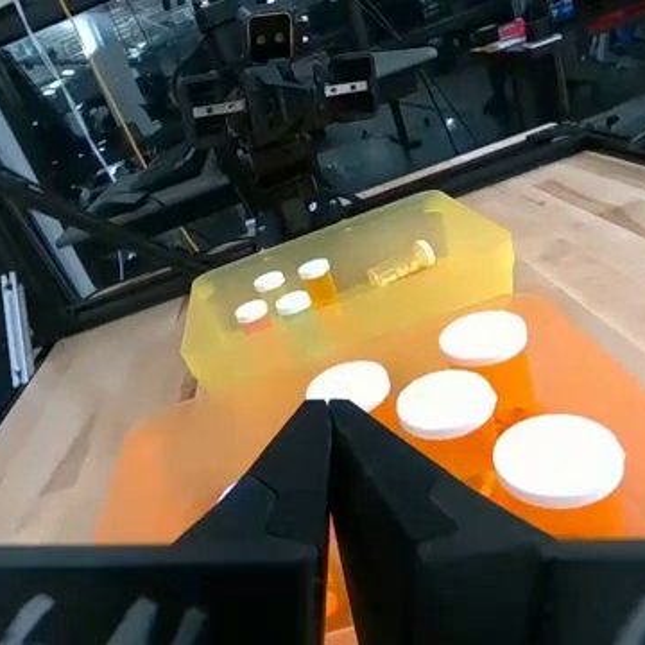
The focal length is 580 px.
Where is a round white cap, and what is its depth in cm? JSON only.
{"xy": [484, 339], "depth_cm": 30.8}
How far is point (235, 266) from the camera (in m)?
0.569
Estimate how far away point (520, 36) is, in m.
2.313
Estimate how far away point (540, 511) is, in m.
0.210
